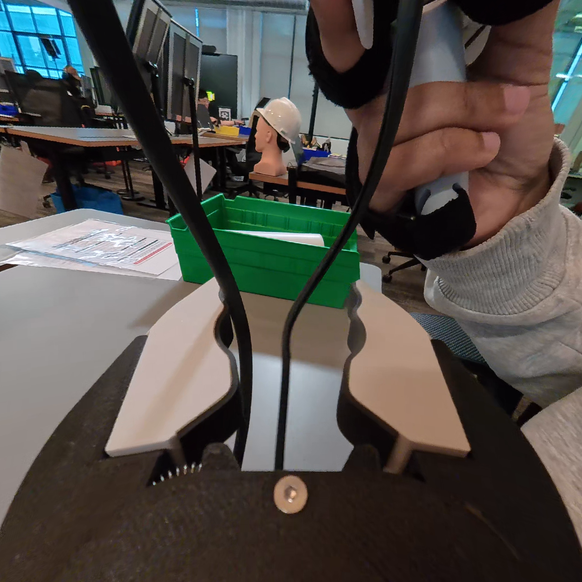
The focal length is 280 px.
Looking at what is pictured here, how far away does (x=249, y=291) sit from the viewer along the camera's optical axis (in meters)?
0.461

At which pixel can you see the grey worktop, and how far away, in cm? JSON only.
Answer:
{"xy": [48, 328], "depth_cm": 34.5}

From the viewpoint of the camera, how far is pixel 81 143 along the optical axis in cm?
184.5

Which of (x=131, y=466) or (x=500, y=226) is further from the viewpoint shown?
(x=500, y=226)

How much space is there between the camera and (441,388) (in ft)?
0.236

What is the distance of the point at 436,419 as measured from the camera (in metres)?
0.064

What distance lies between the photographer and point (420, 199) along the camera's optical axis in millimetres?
126

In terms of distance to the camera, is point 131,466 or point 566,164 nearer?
point 131,466

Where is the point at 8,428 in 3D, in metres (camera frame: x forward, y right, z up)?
(0.237, -0.234, -0.115)

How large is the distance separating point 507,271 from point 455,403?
0.131 metres

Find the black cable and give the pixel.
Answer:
(288, 347)

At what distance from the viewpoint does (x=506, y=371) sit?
0.763 ft

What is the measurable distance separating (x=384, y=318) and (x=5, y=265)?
1.991 ft

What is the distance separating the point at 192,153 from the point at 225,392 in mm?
3540

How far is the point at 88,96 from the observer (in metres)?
3.904

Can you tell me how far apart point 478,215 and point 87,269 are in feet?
1.779

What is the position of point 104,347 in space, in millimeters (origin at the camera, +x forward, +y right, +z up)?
(328, -213, -66)

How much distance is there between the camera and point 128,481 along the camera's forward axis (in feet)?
0.179

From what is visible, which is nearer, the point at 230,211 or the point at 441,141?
the point at 441,141
